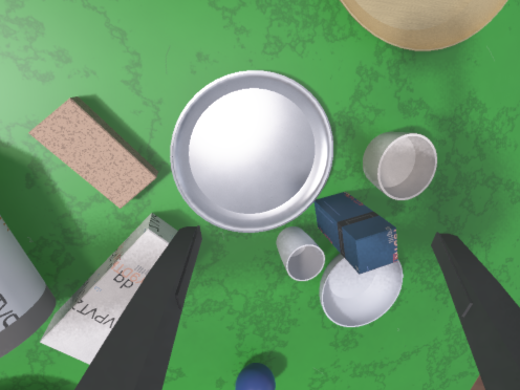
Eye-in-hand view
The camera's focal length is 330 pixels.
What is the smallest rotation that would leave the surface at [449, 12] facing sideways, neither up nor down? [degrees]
89°.

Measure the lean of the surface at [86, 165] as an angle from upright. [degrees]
90°.

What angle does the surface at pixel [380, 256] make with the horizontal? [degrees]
0°.

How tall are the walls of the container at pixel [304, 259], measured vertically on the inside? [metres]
0.04 m.

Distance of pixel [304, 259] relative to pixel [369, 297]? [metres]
0.10 m.

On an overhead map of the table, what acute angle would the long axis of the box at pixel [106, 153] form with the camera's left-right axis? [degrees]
50°.

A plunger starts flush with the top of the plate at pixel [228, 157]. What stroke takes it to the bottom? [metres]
0.01 m.

